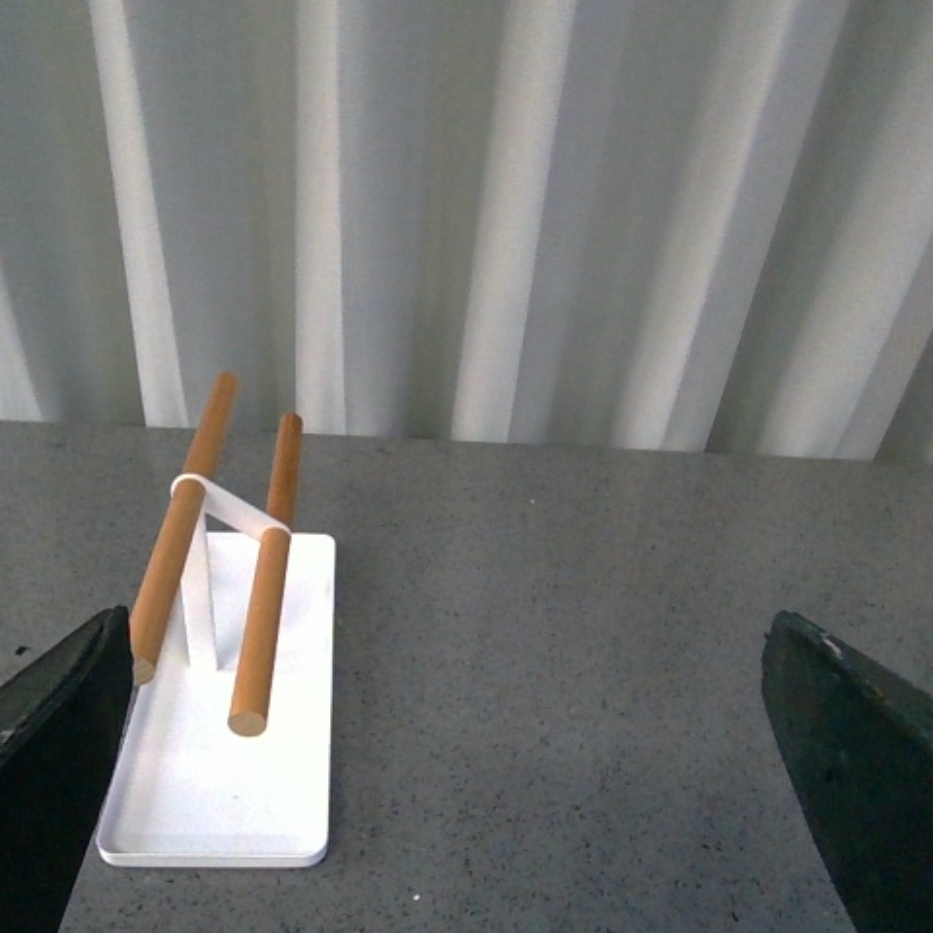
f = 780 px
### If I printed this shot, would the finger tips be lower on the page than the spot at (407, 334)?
yes

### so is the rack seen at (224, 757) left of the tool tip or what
yes

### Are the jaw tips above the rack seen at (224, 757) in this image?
yes

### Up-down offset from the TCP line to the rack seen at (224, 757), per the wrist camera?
down 25.5 cm

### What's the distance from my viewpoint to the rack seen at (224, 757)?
around 40.0 cm

